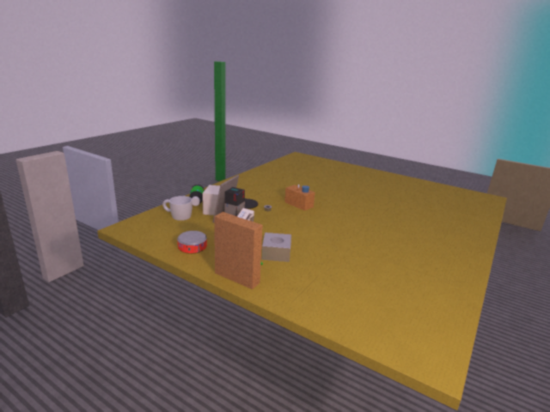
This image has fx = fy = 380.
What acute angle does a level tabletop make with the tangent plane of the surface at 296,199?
90 deg
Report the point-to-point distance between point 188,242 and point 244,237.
0.249m
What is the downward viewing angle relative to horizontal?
24 deg
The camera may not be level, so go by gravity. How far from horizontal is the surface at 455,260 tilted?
0 deg
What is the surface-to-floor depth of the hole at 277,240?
0.009m
